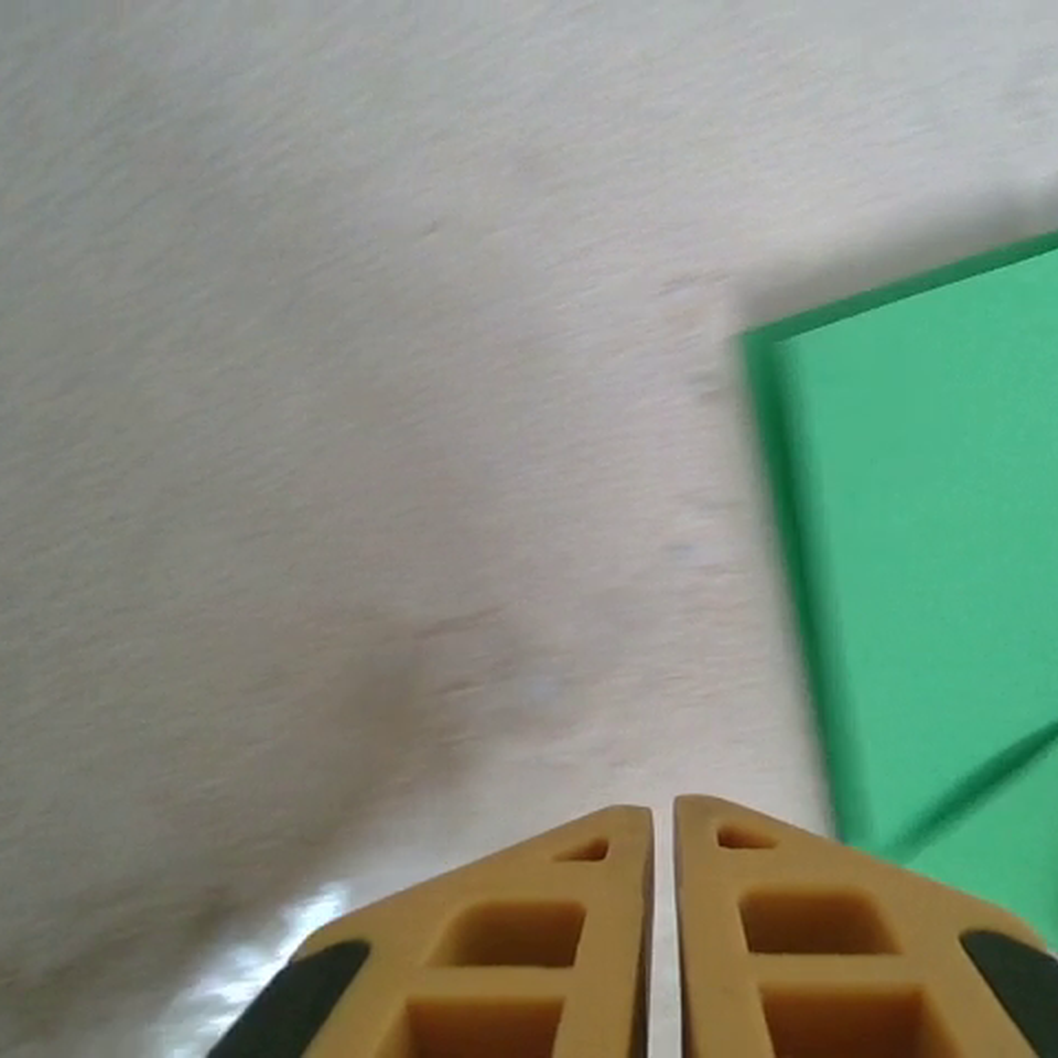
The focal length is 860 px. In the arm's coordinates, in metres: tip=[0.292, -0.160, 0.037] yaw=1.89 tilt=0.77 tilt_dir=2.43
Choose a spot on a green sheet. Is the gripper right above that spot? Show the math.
Green sheet: pixel (935, 406)
Where the gripper would land: (547, 776)
Error right in the picture ~ 0.072 m
Error up in the picture ~ 0.049 m
Picture right, in the arm's axes = (cos(yaw), sin(yaw)) = (cos(1.89), sin(1.89)) = (-0.314, 0.949)
Picture up, in the arm's axes = (-sin(yaw), cos(yaw)) = (-0.949, -0.314)
Move = error right * picture right + error up * picture up = 0.072 * (-0.314, 0.949) + 0.049 * (-0.949, -0.314) = (-0.069, 0.053) m
Target = tip + move = (0.292, -0.160) + (-0.069, 0.053) = (0.223, -0.107) m
Distance to move = sqrt((-0.069)**2 + 0.053**2) = 0.087 m
Lined up (within 0.02 m)? 0.087 >= 0.02, so no
